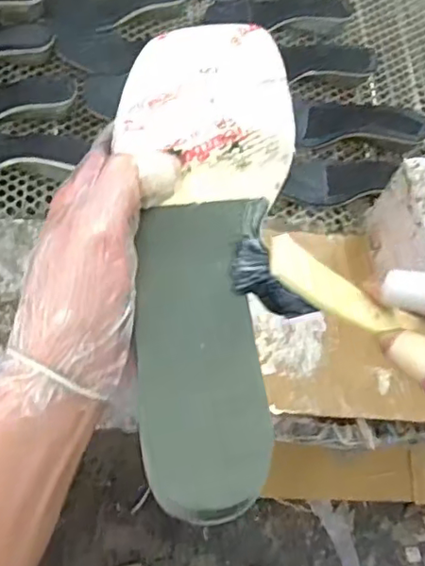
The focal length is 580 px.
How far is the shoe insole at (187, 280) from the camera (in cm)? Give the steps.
Edge pixels: (202, 24), (202, 523)
True size ≈ 21.0 cm
Apparent size = 523 − 24 = 499 px
Depth = focal length × true size / apparent size = 580 × 21.0 / 499 = 24.4 cm
